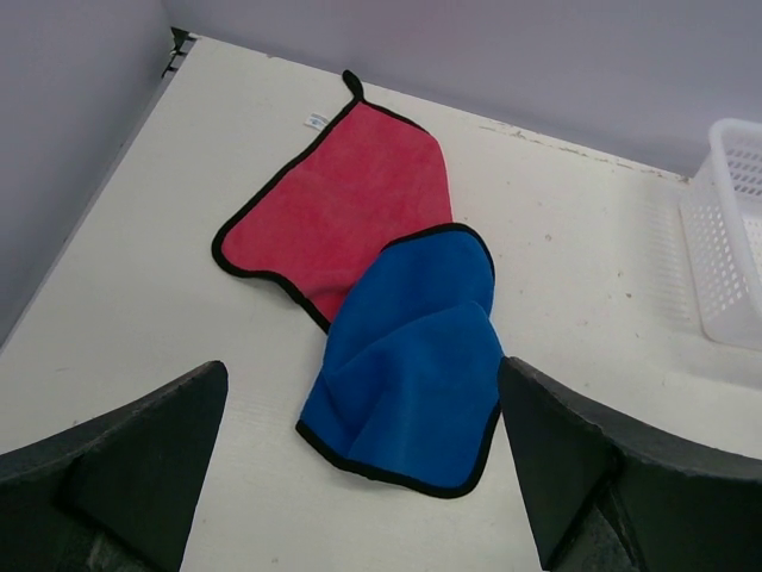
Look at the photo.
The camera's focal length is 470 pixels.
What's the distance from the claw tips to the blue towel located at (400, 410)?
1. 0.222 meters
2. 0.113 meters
1
